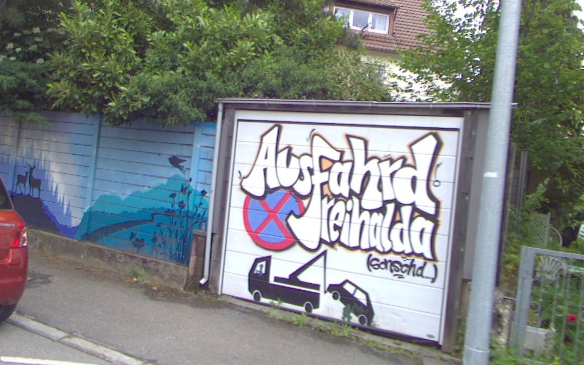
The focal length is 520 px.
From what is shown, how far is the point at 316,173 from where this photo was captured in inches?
236

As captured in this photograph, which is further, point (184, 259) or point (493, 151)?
point (184, 259)

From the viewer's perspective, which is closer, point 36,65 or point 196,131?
point 196,131

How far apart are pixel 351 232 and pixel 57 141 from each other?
4.83 m

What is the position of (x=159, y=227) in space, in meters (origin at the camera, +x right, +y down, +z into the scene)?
(-1.76, 0.58, 6.77)

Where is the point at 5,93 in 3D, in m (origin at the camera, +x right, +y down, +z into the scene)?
(-4.07, -1.22, 7.06)

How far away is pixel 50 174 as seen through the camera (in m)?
7.77

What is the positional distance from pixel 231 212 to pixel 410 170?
2.19 metres

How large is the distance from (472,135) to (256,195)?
2509mm

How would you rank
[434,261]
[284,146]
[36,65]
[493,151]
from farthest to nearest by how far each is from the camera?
[36,65] > [284,146] > [434,261] > [493,151]

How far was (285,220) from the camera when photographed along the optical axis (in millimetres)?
6126

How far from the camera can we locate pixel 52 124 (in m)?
7.76

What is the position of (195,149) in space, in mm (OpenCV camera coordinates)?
(-1242, -406, 6538)

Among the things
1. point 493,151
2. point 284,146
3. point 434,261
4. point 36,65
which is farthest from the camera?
point 36,65

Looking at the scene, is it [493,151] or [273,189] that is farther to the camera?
[273,189]

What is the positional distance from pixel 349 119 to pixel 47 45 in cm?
490

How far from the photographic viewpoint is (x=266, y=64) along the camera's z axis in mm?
6554

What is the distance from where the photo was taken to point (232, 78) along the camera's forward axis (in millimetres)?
6465

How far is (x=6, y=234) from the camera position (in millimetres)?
4238

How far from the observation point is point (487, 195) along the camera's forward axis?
485cm

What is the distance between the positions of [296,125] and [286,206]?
3.00ft

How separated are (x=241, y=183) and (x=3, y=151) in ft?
15.0

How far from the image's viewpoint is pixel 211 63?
6.46m
